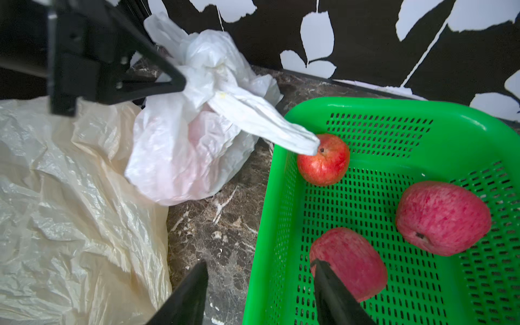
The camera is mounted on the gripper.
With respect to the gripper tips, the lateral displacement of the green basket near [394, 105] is 6.7 in right.
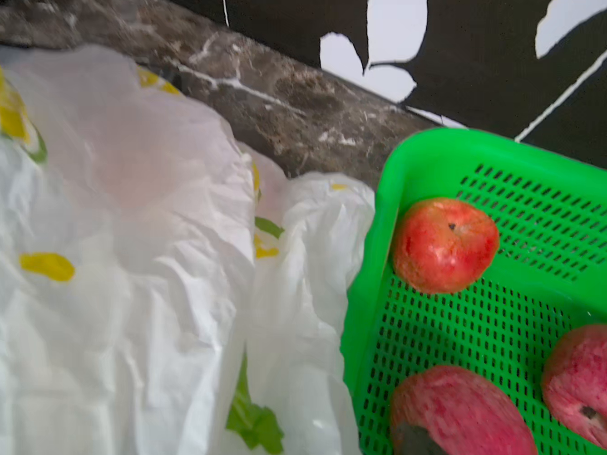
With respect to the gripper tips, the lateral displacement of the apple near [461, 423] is 4.1 in right.
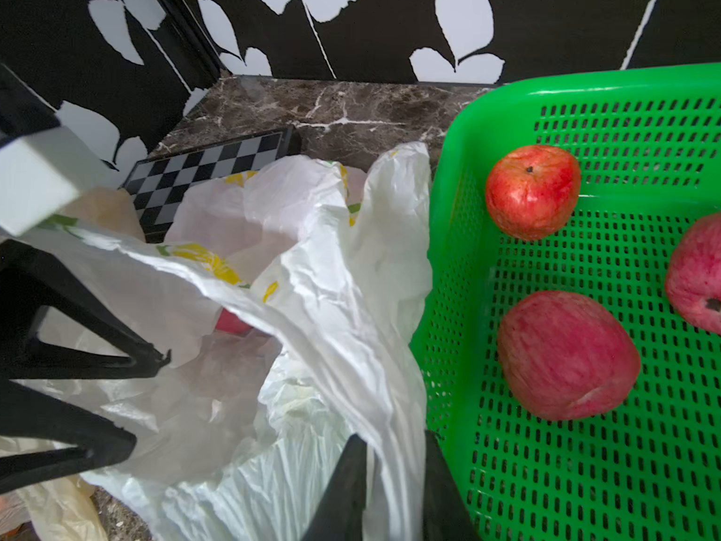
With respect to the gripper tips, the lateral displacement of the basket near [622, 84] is 6.7 in right.
